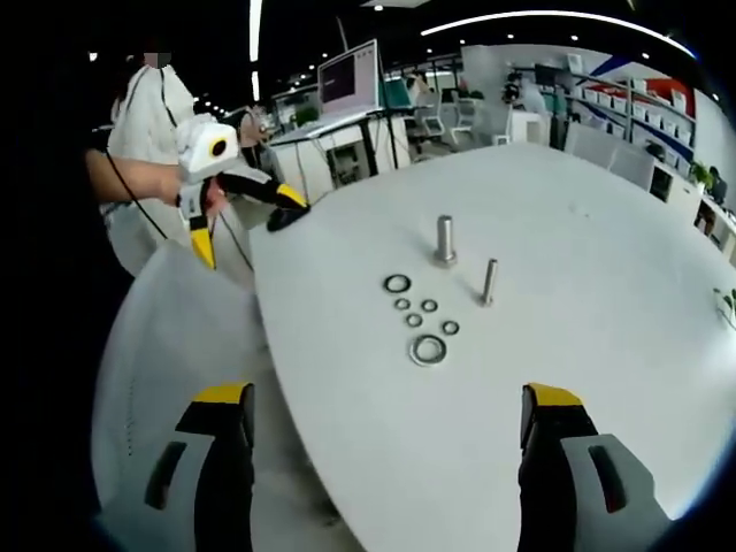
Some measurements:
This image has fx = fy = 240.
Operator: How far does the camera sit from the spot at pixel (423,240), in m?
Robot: 0.360 m
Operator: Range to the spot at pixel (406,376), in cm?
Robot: 21.1 cm
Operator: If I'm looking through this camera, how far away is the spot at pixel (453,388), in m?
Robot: 0.193 m
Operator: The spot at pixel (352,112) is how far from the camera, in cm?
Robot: 60.7 cm
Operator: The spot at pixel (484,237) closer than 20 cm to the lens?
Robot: No
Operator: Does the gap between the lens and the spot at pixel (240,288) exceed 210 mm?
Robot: Yes
